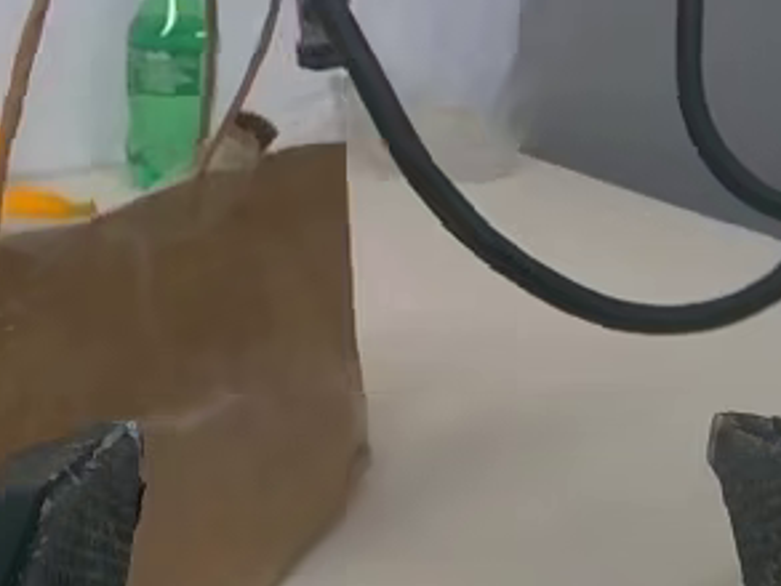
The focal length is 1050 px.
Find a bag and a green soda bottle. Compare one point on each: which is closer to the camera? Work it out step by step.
Bag: pixel (190, 312), depth ≈ 29.4 cm
Green soda bottle: pixel (166, 38), depth ≈ 68.0 cm
Depths: 29.4 < 68.0
Closer: bag
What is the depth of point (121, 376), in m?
0.27
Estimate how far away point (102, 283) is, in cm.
26.3
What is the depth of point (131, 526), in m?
0.10
